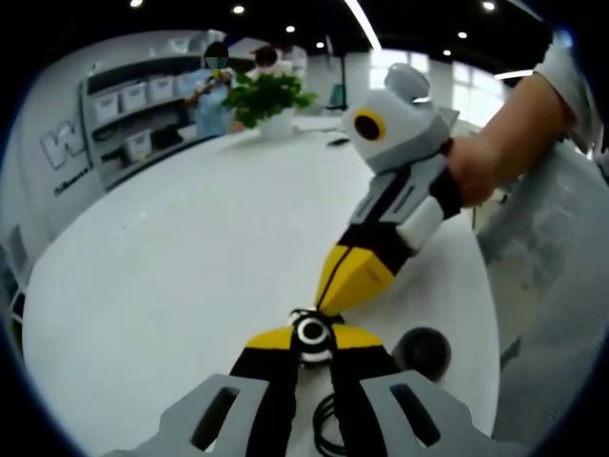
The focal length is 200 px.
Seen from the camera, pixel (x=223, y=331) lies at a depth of 14.0 cm.
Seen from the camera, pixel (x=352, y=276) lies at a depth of 11.1 cm.
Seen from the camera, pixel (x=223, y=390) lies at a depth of 4.9 cm.
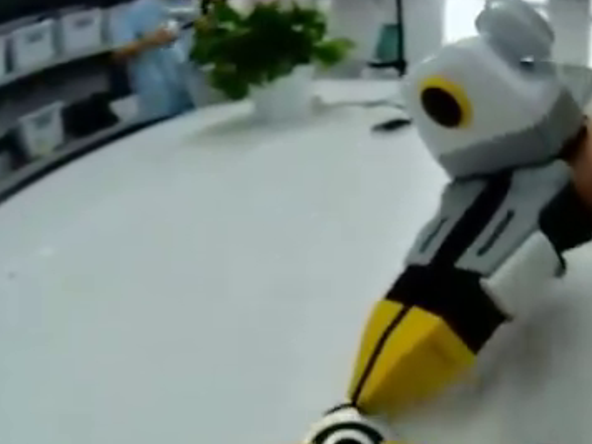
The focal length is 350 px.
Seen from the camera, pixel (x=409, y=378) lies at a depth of 11.4 cm.
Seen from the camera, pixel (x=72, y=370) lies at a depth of 18.6 cm.
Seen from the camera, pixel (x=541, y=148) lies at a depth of 12.0 cm.
